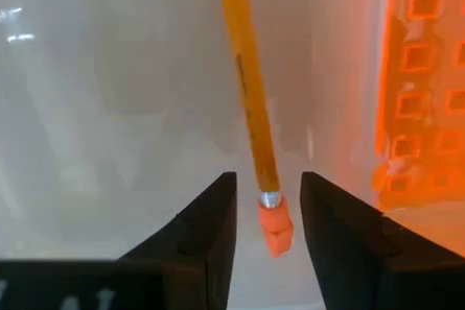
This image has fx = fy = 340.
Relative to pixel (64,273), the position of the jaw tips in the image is higher.
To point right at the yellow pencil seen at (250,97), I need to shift 0.009 m to the left and 0.027 m up.
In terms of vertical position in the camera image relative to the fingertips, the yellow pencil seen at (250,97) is further up.
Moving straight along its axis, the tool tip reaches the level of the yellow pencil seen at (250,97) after 0.008 m.
